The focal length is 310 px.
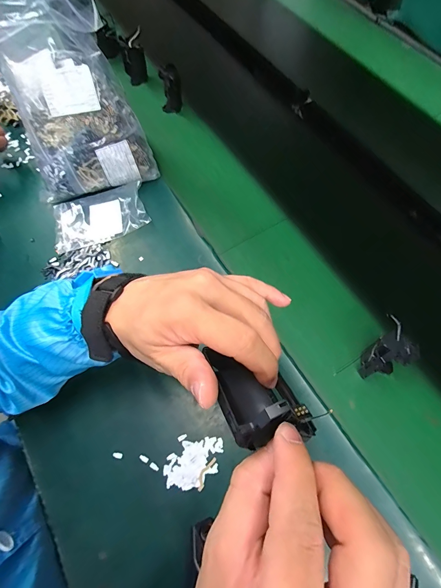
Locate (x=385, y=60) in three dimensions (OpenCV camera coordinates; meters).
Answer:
(0.389, -0.550, 0.726)

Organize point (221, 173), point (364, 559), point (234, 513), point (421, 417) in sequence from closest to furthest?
point (364, 559)
point (234, 513)
point (421, 417)
point (221, 173)

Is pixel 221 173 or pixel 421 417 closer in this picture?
pixel 421 417

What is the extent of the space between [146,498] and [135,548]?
45 millimetres

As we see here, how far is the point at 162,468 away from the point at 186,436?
44mm

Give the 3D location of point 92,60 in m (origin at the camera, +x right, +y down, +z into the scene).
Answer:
(-0.166, -0.303, 0.400)

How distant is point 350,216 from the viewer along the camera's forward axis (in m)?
0.736

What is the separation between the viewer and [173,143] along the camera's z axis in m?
0.539

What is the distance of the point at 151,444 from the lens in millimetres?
370

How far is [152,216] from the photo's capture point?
19.01 inches

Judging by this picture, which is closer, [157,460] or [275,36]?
[157,460]

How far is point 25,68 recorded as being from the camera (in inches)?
16.15

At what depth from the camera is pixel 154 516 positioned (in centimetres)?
34.1

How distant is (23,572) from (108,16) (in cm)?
83.8

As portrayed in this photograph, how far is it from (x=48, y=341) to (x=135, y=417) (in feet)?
0.569

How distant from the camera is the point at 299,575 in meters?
0.114

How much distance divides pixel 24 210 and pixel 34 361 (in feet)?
1.095

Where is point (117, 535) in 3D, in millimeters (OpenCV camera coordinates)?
(-113, 263, 336)

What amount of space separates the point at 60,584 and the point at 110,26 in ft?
2.834

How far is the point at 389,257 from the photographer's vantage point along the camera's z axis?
74.4 centimetres

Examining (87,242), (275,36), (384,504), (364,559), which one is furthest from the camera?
(275,36)

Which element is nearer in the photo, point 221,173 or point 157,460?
point 157,460

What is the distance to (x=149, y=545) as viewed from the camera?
0.330 meters
